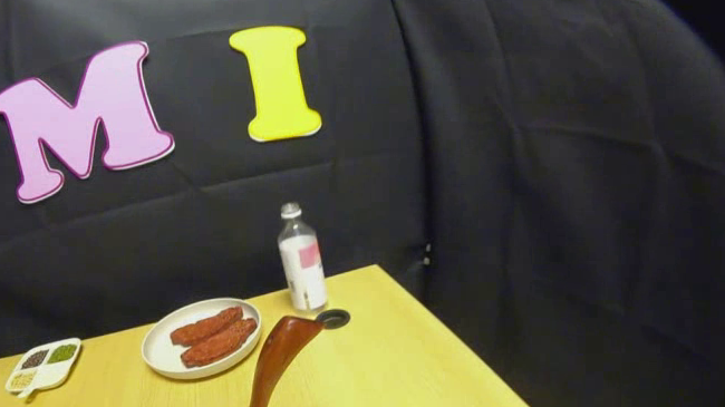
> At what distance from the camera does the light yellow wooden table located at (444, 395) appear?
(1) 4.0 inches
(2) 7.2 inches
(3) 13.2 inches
(3) 13.2 inches
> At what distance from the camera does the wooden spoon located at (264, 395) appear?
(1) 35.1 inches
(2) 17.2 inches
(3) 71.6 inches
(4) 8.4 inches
(4) 8.4 inches
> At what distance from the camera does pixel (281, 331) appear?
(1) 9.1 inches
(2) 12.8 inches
(1) 9.1 inches
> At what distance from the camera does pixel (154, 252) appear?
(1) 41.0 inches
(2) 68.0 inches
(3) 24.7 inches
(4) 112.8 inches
(3) 24.7 inches
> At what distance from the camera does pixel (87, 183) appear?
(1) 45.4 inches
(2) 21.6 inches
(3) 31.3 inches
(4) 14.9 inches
(2) 21.6 inches
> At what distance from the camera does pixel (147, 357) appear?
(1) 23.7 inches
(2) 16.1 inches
(2) 16.1 inches
